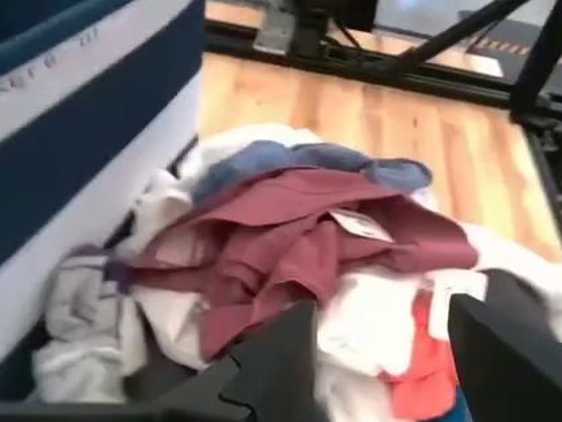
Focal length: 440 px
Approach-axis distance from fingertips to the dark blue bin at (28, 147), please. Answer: 110 mm
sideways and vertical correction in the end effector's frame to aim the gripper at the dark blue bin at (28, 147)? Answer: Left 158 mm, up 29 mm
